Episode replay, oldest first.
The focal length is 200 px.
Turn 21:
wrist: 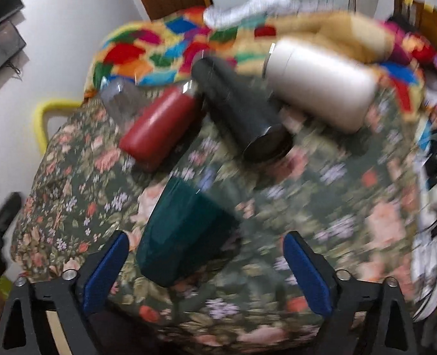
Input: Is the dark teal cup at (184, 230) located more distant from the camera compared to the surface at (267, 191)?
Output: nope
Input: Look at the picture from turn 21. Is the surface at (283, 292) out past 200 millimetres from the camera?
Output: nope
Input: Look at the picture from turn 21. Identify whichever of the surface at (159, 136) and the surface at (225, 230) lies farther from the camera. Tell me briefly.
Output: The surface at (159, 136), I'd say.
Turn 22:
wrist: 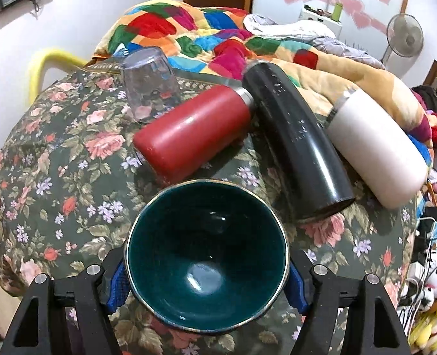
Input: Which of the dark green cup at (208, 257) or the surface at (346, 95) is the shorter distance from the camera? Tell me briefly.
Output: the dark green cup at (208, 257)
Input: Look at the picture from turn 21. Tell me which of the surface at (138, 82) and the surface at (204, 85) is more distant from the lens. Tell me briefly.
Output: the surface at (138, 82)
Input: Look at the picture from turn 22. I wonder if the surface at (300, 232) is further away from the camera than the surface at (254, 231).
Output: yep
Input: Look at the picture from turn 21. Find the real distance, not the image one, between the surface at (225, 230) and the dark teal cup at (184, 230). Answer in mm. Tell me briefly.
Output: ~35 millimetres
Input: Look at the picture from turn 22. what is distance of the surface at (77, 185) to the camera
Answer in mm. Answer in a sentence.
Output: It's roughly 189 millimetres from the lens.
